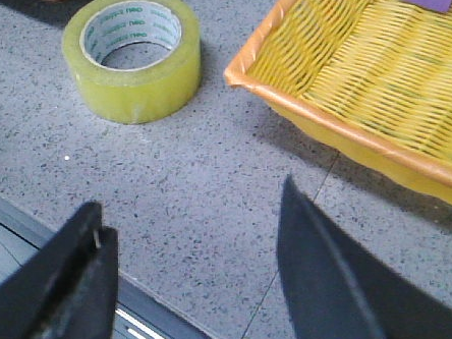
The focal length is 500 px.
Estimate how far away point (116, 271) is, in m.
0.10
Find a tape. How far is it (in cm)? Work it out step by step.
Location: (145, 94)
Edge pixels: (67, 59), (200, 53)
Size in the image = √((200 − 67)² + (59 − 53)²) = 133 px
Physical size ≈ 10.3 cm
Distance from the camera = focal length × physical size ÷ size in the image = 500 × 10.3 ÷ 133 = 38.7 cm
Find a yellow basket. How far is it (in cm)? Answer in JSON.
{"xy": [403, 86], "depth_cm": 39.8}
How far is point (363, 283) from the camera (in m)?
0.08
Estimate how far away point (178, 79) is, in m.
0.39
